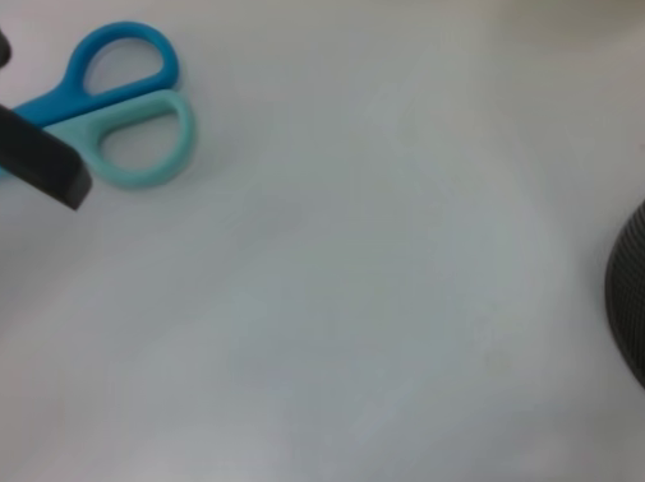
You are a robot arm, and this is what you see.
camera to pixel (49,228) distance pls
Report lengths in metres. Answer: 0.238
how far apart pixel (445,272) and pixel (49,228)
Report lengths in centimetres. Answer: 11.9
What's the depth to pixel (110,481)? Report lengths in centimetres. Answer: 21.3
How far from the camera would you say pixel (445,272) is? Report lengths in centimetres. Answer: 21.8
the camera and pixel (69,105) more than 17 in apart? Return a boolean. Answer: false
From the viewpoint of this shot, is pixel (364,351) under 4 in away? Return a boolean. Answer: false
